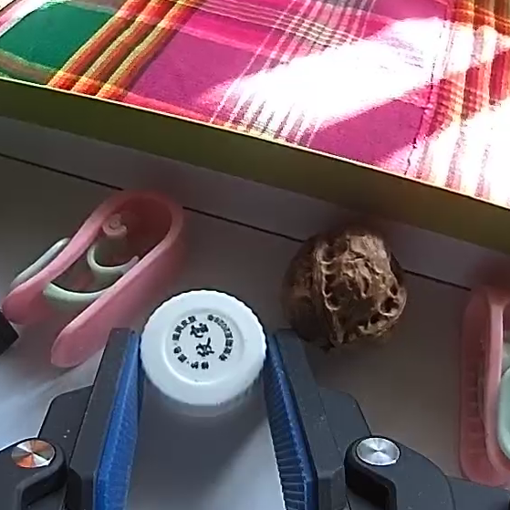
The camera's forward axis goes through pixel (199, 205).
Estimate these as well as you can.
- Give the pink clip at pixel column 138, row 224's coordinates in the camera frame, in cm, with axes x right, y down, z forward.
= -1.4, 0.5, 13.7
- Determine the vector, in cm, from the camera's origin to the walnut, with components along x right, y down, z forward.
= 3.1, 1.6, 11.3
